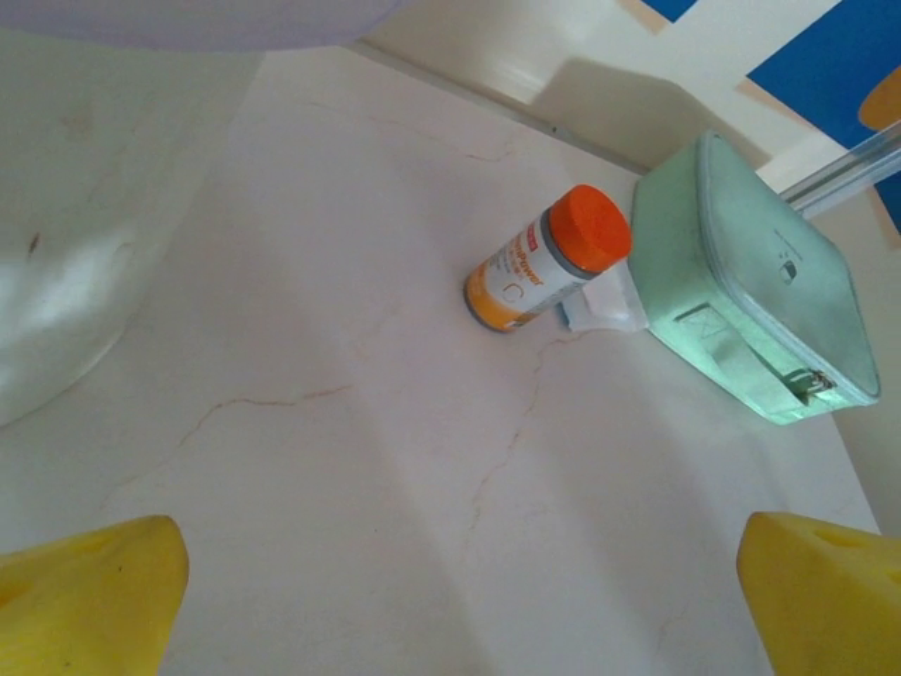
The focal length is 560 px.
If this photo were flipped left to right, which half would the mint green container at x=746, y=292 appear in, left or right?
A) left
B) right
A
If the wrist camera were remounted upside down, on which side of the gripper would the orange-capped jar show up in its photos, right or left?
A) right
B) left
B
